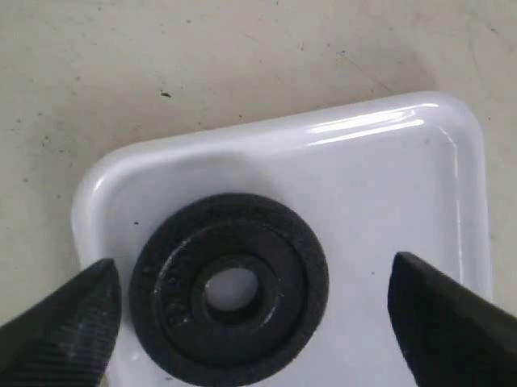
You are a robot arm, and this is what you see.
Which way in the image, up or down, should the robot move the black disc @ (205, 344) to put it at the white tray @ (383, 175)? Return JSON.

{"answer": "up"}

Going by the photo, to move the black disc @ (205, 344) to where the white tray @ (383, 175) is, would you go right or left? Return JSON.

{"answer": "right"}

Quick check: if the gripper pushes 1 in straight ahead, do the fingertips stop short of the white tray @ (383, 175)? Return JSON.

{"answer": true}

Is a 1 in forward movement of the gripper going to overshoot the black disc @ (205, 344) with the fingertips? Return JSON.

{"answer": false}

